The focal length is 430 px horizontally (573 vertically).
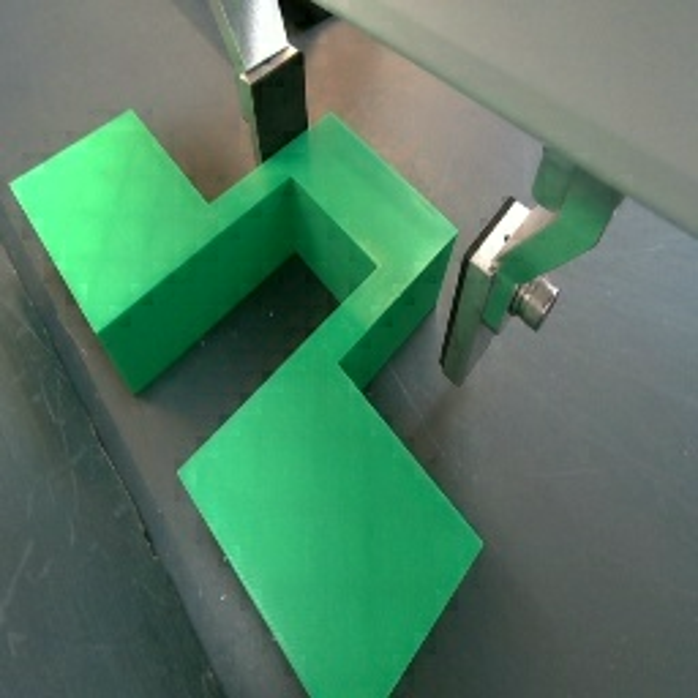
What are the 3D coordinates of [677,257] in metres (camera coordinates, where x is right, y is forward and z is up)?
(0.142, 0.177, 0.029)

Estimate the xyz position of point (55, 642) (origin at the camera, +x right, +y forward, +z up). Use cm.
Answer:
(-6.1, 9.0, -4.7)

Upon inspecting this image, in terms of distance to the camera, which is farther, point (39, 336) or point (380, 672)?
point (39, 336)

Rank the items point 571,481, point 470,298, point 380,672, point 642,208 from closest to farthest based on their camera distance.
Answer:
point 380,672 → point 470,298 → point 571,481 → point 642,208

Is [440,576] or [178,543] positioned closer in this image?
[440,576]

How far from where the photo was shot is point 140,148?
14.7 cm

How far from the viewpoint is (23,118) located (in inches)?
7.73

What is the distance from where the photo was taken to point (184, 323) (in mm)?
141

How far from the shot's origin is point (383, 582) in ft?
0.31

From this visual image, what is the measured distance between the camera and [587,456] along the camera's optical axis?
14.1 centimetres

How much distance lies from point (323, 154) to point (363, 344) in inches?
2.32

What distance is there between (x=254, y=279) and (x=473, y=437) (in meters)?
0.09

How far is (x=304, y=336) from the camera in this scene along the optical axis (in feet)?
0.51

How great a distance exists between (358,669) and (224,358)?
91 mm

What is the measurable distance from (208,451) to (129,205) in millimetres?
72

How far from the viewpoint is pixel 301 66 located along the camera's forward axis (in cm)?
14.2

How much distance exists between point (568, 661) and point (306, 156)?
0.467ft

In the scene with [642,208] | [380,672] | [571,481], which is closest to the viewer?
[380,672]

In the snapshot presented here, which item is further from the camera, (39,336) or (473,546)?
(39,336)

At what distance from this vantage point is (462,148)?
0.654 feet

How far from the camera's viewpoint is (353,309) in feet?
0.41

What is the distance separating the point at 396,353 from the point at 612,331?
0.276ft

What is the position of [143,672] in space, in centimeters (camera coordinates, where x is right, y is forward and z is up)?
(-4.5, 9.6, -5.5)
